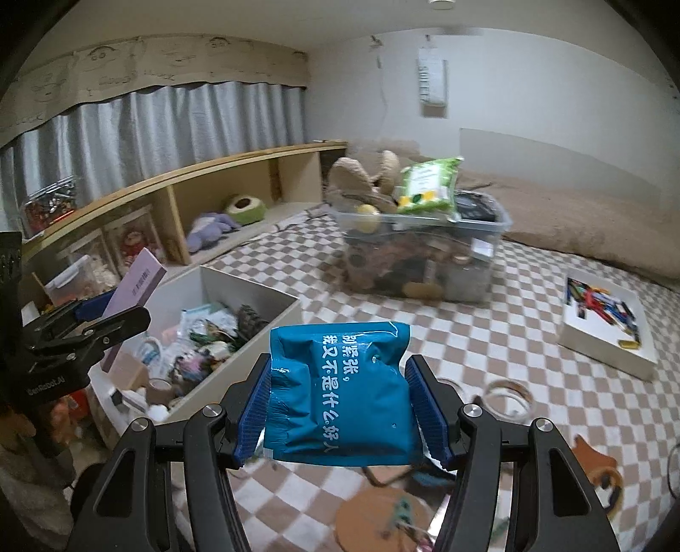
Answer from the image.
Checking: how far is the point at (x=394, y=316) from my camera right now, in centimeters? 52.3
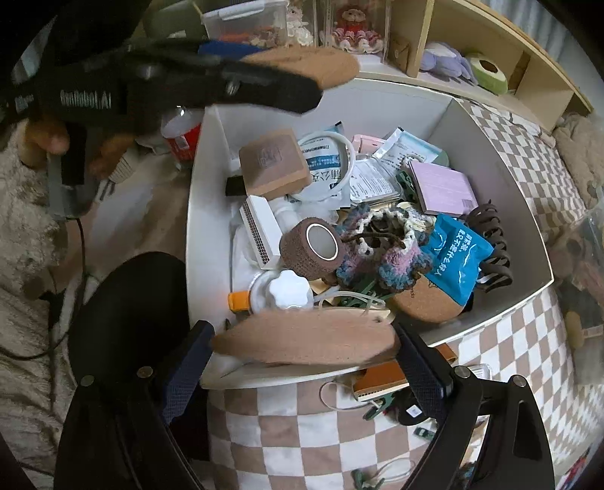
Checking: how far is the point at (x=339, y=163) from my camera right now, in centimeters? 21.6
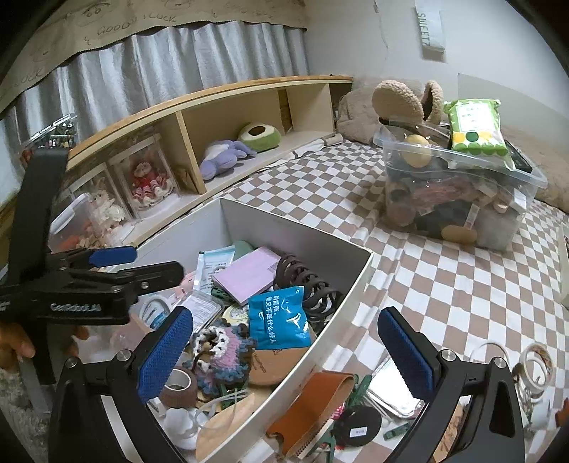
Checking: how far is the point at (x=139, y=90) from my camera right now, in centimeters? 50.5
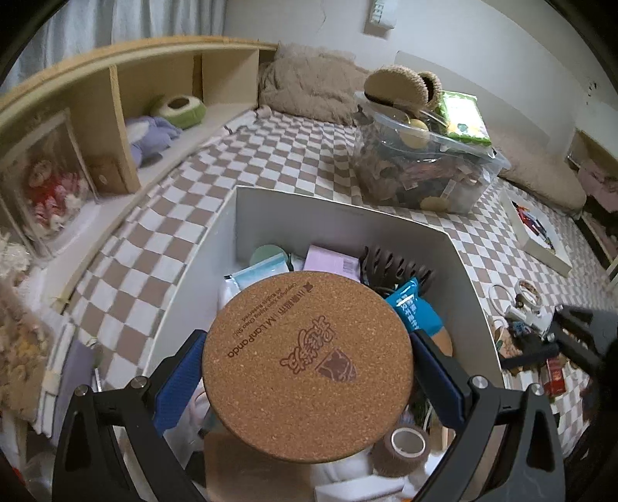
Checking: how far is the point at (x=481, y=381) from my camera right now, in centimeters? 6.1
